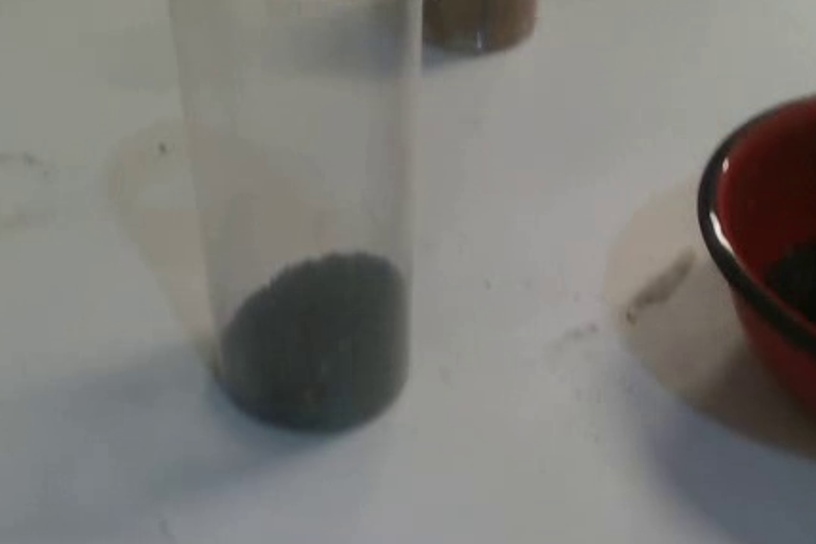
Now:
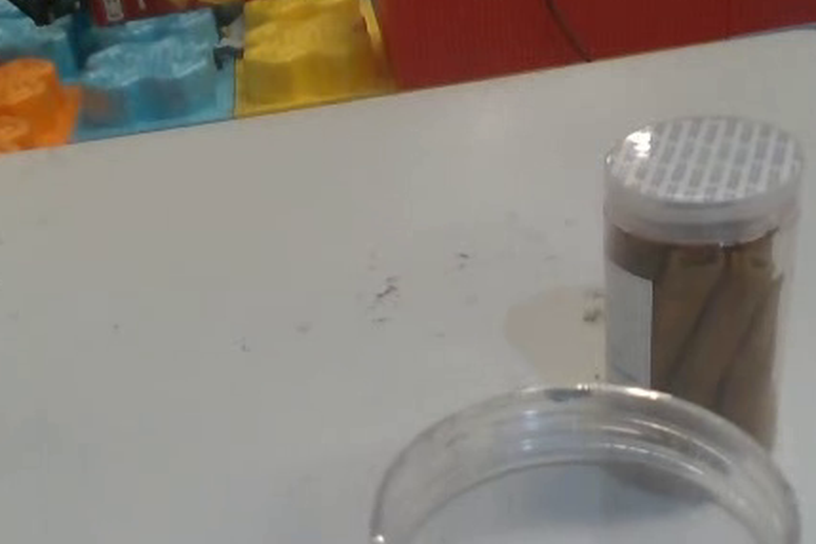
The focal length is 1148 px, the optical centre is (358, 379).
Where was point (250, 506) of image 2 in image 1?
[97, 48]
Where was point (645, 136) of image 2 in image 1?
out of view
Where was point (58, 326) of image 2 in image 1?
out of view
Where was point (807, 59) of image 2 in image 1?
out of view
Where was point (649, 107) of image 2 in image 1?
out of view
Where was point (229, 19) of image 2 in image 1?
out of view
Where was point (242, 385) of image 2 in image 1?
out of view
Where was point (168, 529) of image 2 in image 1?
[25, 58]
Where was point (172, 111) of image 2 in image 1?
out of view
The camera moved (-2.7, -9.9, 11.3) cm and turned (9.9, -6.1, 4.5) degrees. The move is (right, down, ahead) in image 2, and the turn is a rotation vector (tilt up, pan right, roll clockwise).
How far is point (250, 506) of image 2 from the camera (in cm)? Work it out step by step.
Same point in image 1: (97, 48)
Lens distortion: small
Without the rotation = (97, 48) rotated by (-9.9, 6.1, -4.5) degrees = (213, 274)
Parallax in y = 274 - 506 = -232 px
Pixels from centre = 274 - 379 = -105 px
Depth = (focal length * move down - pixels from centre * move ahead) / parallax = (1148 * (-9.9) - (-105) * 11.3) / (-232) = (-11365.2 - (-1186.5)) / (-232) = -10178.7 / (-232) = 43.9 cm
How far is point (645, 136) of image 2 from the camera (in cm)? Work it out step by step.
Same point in image 1: out of view, so can't triangulate
Depth by eye: about 40.1 cm
